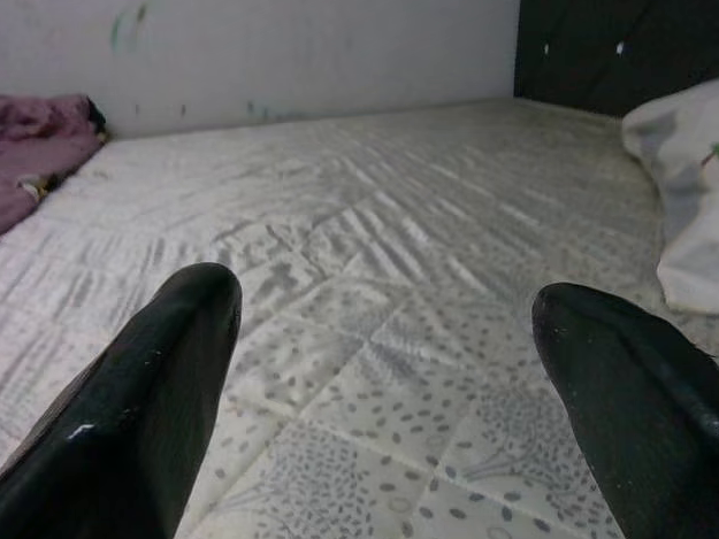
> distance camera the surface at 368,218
640 mm
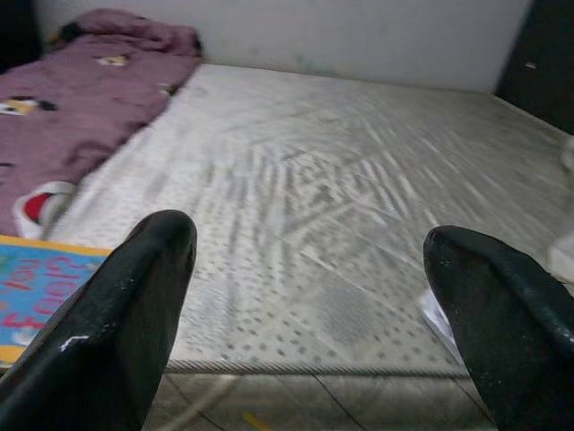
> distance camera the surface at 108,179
620 mm
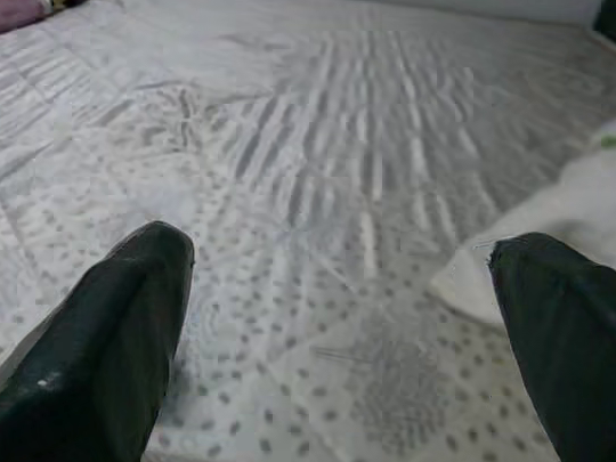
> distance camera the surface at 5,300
333 mm
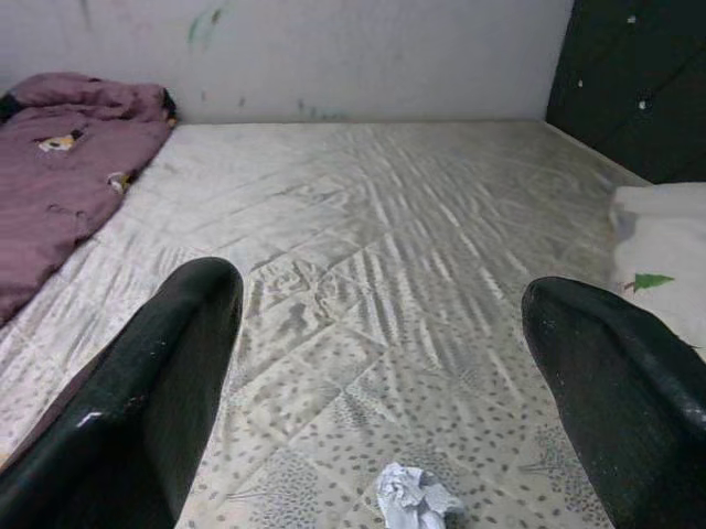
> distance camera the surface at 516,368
587 mm
